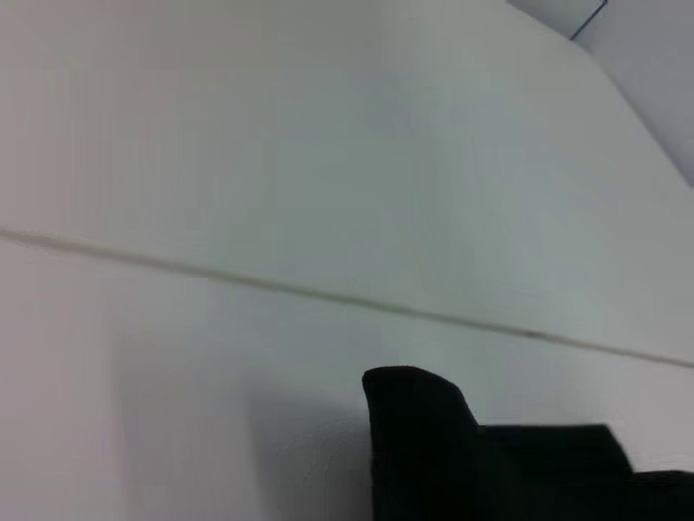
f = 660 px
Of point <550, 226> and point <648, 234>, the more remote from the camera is point <648, 234>.
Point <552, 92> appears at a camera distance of 74.8 cm.
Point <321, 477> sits 25.6 cm from the camera.
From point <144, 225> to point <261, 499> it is 12.5 cm.
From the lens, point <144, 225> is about 28.6 cm away.
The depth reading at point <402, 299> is 35.6 cm.
